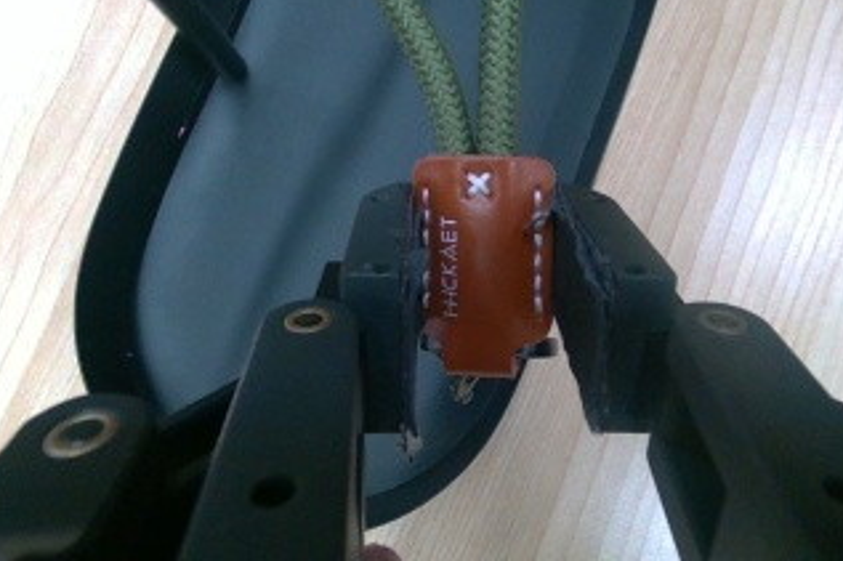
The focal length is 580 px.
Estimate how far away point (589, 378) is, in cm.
8.5
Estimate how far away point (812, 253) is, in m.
0.23
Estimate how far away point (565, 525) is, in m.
0.22
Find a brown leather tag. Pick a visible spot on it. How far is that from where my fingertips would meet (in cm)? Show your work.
Where the fingertips would meet: at (472, 217), depth ≈ 10.8 cm
Brown leather tag: at (480, 195), depth ≈ 9.9 cm
Ahead = object depth - fingertip depth = 9.9 - 10.8 = -0.9 cm
Right of the fingertips ≈ 0.1 cm
Down from the fingertips ≈ -0.3 cm
Straight-line distance = √(ahead² + right² + down²) = √((-0.9)² + 0.1² + (-0.3)²) = 1.0 cm
